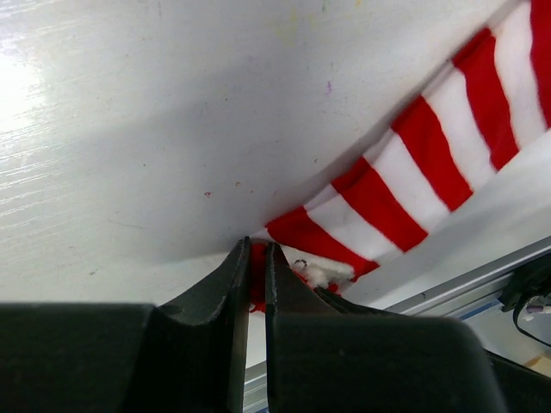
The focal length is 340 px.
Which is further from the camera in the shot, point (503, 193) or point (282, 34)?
point (503, 193)

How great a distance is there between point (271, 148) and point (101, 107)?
57mm

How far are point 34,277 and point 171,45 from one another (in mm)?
98

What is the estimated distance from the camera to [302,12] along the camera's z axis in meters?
0.098

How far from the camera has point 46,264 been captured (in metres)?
0.122

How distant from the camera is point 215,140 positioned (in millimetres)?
115

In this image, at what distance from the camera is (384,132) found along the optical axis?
14.0cm

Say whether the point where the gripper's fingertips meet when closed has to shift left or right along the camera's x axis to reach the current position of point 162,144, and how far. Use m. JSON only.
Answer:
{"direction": "left", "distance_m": 0.030}

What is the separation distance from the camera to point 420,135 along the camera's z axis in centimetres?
14.5

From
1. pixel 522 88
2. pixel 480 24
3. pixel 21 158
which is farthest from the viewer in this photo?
pixel 522 88

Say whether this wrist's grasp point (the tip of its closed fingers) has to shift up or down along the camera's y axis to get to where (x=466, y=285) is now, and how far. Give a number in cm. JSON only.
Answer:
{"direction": "down", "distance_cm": 4.6}

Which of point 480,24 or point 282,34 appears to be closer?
point 282,34

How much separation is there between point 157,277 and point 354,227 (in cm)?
9.5

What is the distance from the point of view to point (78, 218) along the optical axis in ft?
0.376

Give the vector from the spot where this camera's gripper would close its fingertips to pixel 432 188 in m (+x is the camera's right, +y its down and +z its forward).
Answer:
(0.085, -0.028, 0.019)

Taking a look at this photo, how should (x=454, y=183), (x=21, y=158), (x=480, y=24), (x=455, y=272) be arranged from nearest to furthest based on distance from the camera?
(x=21, y=158), (x=480, y=24), (x=454, y=183), (x=455, y=272)

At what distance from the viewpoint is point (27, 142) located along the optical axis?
0.307 feet

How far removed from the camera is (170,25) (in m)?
0.088

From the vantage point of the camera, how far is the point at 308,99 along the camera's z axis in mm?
118

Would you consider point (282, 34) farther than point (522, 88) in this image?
No

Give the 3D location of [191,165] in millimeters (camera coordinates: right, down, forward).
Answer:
(-29, -15, 118)

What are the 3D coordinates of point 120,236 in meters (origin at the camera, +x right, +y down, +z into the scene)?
(-0.057, 0.010, 0.126)

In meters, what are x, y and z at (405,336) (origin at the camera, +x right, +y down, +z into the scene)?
(0.013, 0.012, 0.032)

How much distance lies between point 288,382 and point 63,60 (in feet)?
0.308

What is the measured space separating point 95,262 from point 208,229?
4.5cm

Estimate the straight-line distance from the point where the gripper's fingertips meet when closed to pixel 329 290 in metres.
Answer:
0.058

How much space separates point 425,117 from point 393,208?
0.157ft
